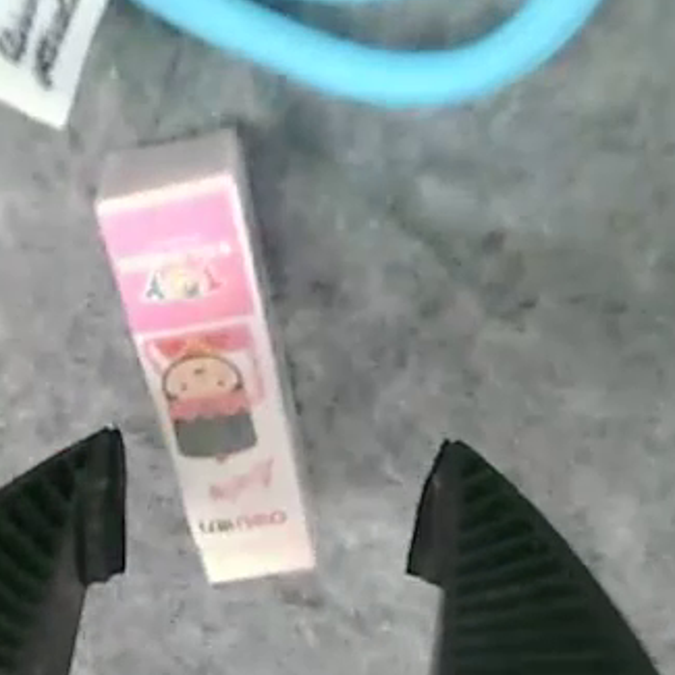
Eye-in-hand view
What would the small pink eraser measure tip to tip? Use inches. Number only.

2.3

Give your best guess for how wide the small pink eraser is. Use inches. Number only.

0.6

